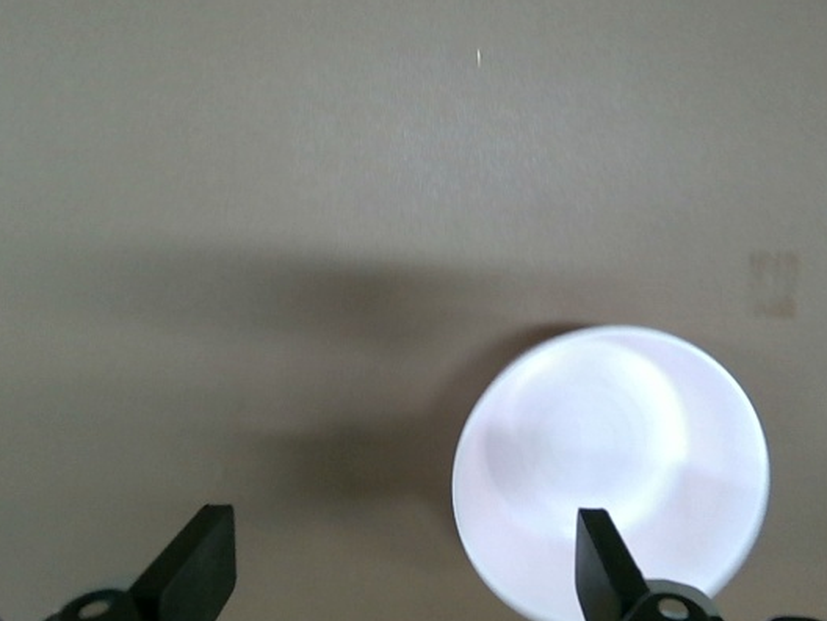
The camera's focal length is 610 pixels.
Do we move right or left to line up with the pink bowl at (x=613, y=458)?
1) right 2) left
1
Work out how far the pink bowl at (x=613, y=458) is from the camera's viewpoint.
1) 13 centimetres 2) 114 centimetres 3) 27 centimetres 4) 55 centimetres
3
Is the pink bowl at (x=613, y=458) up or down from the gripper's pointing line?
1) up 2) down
2
